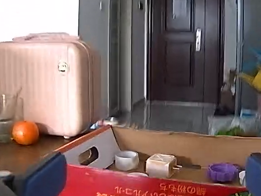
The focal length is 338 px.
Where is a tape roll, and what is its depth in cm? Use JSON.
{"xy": [126, 160], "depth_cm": 60.6}
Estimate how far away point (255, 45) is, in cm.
315.8
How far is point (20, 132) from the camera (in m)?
0.72
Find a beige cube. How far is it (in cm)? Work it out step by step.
Pixel: (160, 163)
Endpoints: (146, 164), (173, 167)
Apparent span = √((173 - 146)² + (167 - 164)²) = 27 px
Actual span ≈ 4.9 cm
Distance = focal length · actual span / apparent span = 338 · 4.9 / 27 = 61.3 cm
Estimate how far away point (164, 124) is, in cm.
401.4
